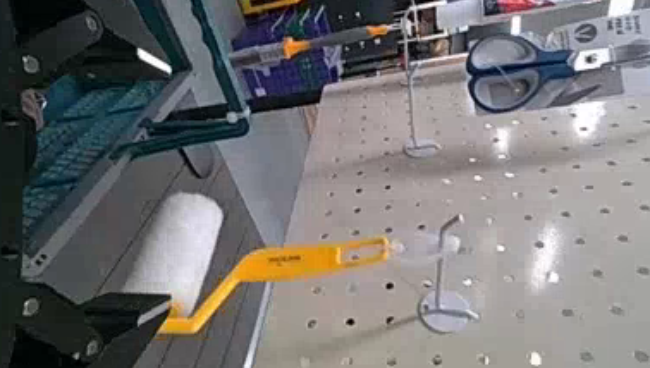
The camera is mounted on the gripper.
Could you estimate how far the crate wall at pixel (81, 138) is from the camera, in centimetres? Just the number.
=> 36.7
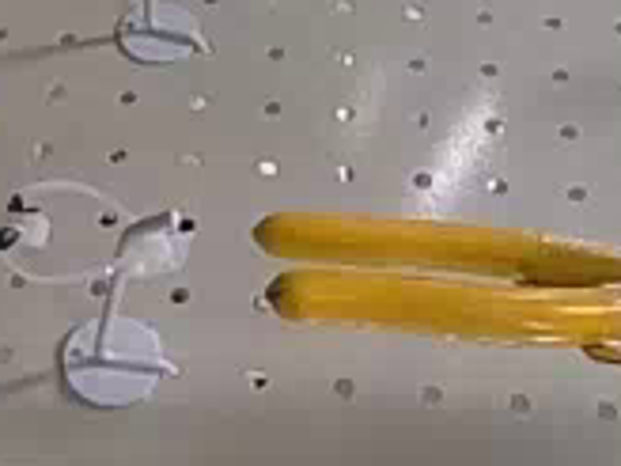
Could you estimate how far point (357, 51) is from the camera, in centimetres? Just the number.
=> 35.8
